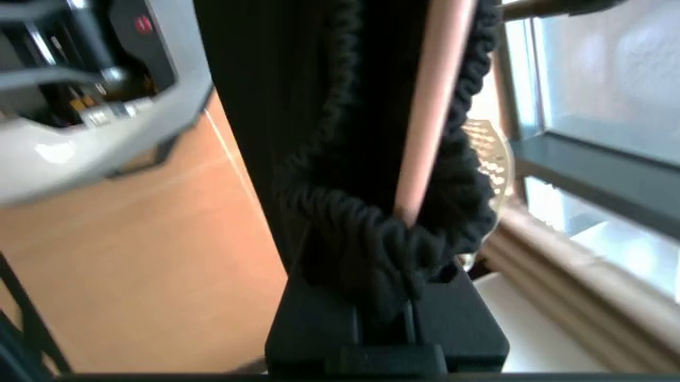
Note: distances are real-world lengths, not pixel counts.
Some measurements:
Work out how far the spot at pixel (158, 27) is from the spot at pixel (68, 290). 38.5 in
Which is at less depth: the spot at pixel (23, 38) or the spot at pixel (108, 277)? The spot at pixel (23, 38)
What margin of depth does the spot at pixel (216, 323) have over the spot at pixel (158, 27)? 24.0 in
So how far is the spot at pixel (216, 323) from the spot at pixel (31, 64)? 40.4 in
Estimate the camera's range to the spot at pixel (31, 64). 25.9 in
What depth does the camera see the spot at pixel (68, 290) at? 45.5 in
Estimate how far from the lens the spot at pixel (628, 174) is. 33.9 in
